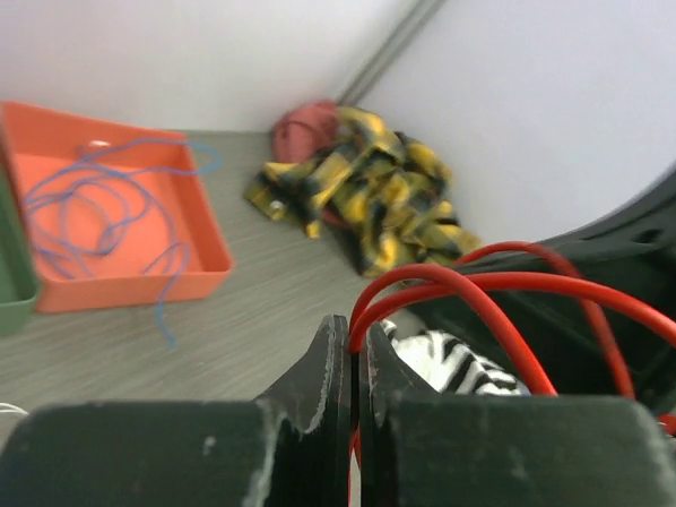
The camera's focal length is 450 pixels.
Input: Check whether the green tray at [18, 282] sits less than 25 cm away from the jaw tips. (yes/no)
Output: no
